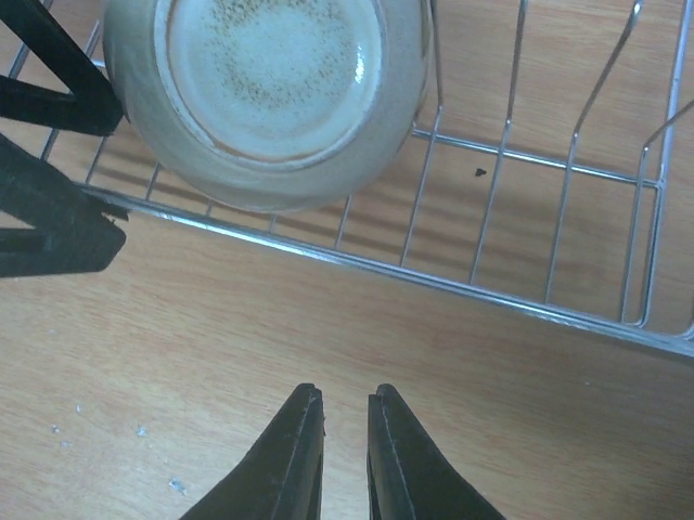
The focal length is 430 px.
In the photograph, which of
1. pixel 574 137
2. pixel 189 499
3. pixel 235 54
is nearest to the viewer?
pixel 235 54

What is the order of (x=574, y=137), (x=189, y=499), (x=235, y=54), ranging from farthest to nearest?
(x=574, y=137), (x=189, y=499), (x=235, y=54)

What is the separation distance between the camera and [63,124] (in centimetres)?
14.8

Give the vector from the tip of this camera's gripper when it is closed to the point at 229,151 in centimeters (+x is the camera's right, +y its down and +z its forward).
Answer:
(-3.2, -6.3, 2.1)

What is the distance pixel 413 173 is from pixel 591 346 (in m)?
0.12

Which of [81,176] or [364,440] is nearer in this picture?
[364,440]

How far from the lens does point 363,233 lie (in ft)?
0.69

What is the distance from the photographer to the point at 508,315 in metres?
0.20

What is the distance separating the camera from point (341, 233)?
21.0 centimetres

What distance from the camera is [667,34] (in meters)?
0.22

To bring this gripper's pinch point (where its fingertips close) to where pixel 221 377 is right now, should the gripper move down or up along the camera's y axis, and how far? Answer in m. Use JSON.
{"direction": "down", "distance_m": 0.023}

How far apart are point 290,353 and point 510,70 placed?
0.609 ft

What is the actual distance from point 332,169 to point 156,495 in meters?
0.17

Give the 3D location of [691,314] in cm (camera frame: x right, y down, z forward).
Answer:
(15.9, 2.7, 19.3)

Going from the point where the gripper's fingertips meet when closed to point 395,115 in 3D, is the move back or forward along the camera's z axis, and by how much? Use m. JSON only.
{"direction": "forward", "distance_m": 0.023}

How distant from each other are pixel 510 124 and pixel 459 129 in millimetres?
26

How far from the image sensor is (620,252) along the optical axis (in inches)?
7.93

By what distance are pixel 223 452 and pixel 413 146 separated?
0.570 ft

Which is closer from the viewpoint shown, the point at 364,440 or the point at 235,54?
the point at 235,54

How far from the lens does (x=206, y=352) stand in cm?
20.4

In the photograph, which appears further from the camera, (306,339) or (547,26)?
(547,26)

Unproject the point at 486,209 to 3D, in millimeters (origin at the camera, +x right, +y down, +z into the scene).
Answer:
(70, -23, 210)

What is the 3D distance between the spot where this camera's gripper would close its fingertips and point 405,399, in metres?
0.11

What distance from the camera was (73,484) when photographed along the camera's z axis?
19.5cm

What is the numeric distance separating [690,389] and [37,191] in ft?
0.82

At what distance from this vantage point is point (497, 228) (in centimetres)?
20.8

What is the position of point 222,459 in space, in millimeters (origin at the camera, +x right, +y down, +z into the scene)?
(-55, 93, 193)
